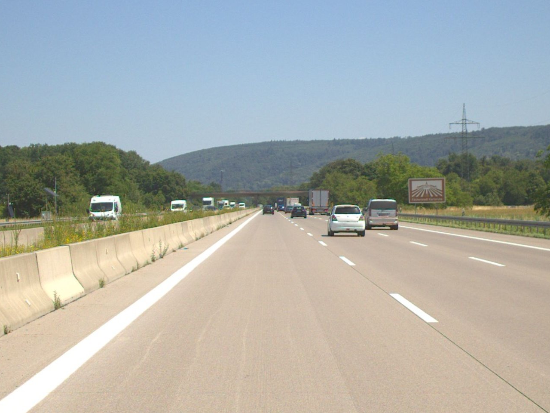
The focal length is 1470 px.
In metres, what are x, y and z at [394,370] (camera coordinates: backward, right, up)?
(-13.41, 1.09, -1.48)

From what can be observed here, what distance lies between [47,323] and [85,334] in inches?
66.5

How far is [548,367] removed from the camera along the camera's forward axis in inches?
543

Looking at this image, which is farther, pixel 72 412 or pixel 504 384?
pixel 504 384

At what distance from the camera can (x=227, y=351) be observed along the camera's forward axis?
1502 centimetres

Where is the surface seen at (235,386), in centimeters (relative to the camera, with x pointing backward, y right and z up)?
(-1227, -33, -149)

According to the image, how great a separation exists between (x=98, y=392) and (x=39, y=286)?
8.15 m

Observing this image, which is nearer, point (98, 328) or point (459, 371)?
point (459, 371)

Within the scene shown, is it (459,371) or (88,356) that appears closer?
(459,371)

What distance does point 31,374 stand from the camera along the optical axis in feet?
42.9

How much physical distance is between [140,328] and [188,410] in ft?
22.7

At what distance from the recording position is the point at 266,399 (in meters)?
11.5

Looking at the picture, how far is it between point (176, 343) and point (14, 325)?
85.1 inches

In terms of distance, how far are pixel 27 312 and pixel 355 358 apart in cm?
523

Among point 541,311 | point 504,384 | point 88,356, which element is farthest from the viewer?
point 541,311

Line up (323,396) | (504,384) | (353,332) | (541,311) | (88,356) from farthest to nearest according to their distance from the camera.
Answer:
(541,311) → (353,332) → (88,356) → (504,384) → (323,396)

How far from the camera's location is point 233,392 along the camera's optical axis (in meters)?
11.8

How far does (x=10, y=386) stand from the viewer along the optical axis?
12.0m

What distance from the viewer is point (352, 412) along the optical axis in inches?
424

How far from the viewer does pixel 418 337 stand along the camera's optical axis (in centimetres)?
1666

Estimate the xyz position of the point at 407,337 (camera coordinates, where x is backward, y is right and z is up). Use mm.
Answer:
(-16695, 1512, -1481)

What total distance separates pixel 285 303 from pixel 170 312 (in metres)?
2.62

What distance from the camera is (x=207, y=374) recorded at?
13039mm
